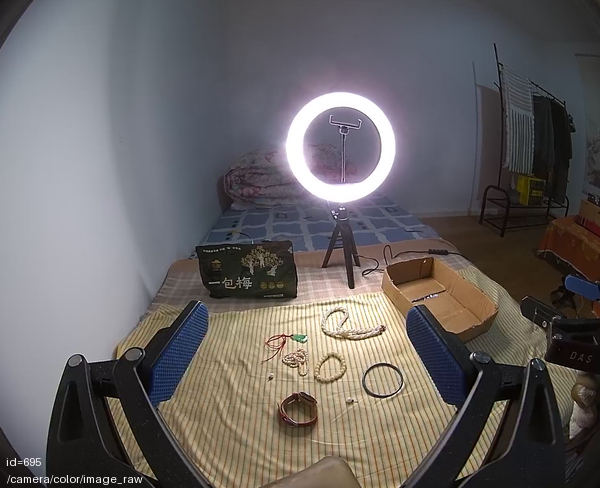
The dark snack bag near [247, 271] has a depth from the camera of 56 centimetres.
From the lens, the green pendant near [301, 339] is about 45 centimetres away.
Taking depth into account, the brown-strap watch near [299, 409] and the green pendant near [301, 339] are 16 centimetres apart.
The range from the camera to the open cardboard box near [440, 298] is 50 centimetres.
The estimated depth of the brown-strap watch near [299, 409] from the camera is 31 centimetres.
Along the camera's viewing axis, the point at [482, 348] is 34 centimetres out.
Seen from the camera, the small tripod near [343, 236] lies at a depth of 61 centimetres.
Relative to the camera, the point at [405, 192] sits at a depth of 190 centimetres.
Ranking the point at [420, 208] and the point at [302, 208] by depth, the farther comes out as the point at [420, 208].
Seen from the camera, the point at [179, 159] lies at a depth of 80 centimetres.
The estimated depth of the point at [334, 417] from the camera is 29 centimetres.
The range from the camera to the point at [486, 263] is 121 centimetres.
